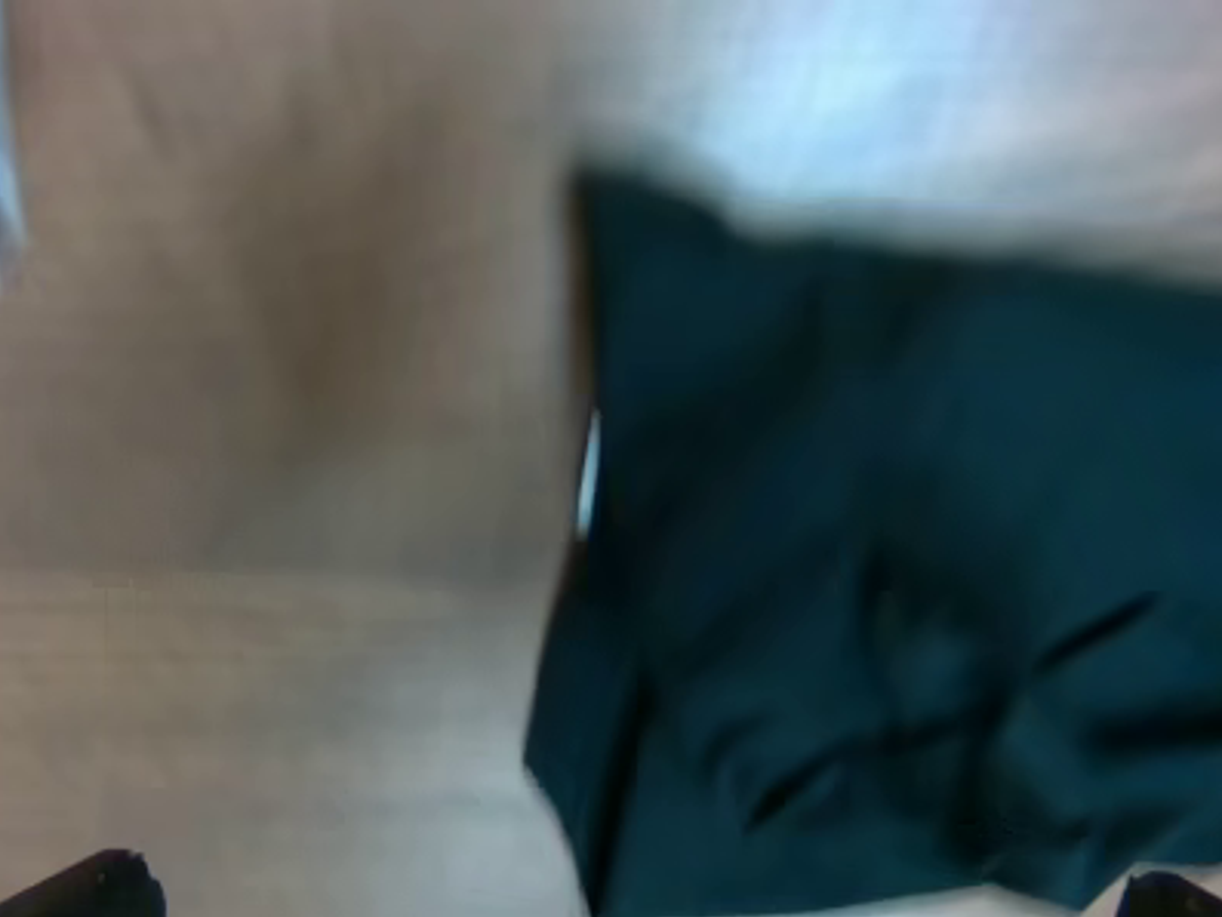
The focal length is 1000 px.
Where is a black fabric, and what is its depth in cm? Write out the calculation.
Location: (1029, 604)
Endpoints: (1074, 272), (1074, 903)
Apparent size = 903 - 272 = 631 px
Actual size ≈ 18.0 cm
Distance = focal length · actual size / apparent size = 1000 · 18.0 / 631 = 28.5 cm
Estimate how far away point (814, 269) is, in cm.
25.0
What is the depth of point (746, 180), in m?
0.24
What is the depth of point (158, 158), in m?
0.24
